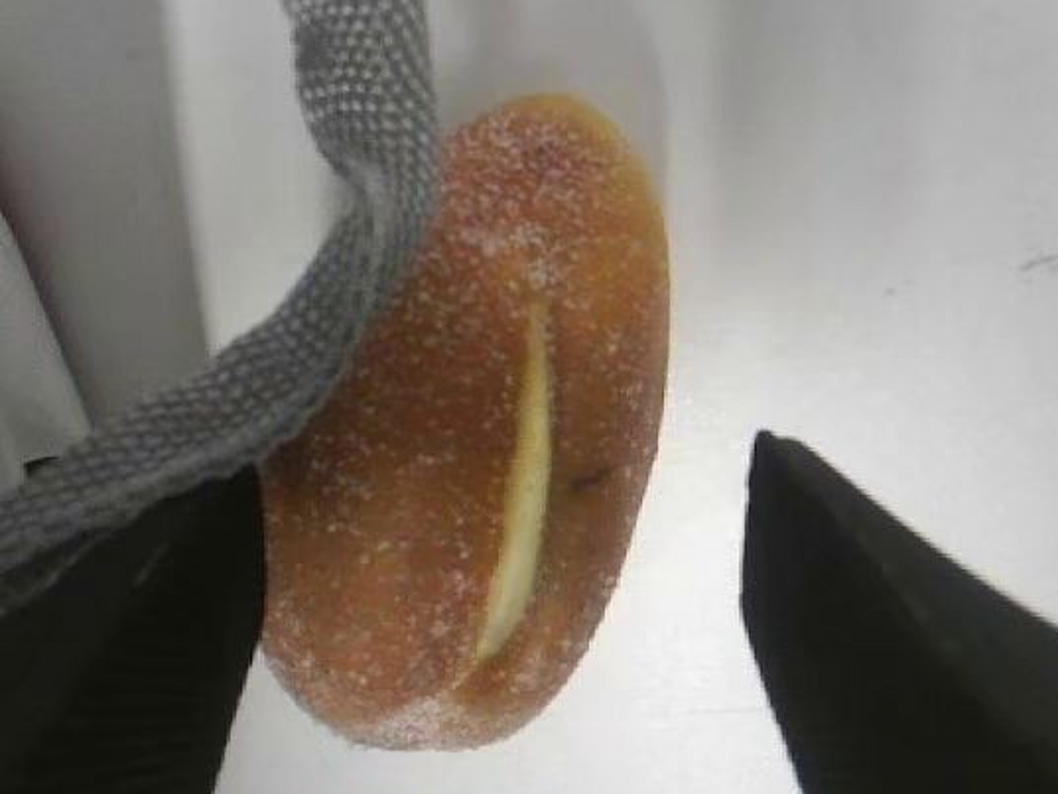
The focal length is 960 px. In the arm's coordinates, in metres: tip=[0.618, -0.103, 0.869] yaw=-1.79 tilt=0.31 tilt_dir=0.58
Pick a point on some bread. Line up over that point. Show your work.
Bread: pixel (487, 463)
Going straight down, the gripper lands at: (512, 483)
Offset right in the picture ≈ -0.004 m
Offset up in the picture ≈ 0.002 m
Picture right, in the arm's axes = (cos(yaw), sin(yaw)) = (cos(-1.79), sin(-1.79)) = (-0.217, -0.976)
Picture up, in the arm's axes = (-sin(yaw), cos(yaw)) = (0.976, -0.217)
Move = offset right × picture right + offset up × picture up = -0.004 × (-0.217, -0.976) + 0.002 × (0.976, -0.217) = (0.003, 0.003) m
Goal = tip + move = (0.618, -0.103) + (0.003, 0.003) = (0.621, -0.100) m
Distance to move = √(0.003² + 0.003²) = 0.004 m
Lined up already (within 0.02 m)? 0.004 < 0.02, so yes
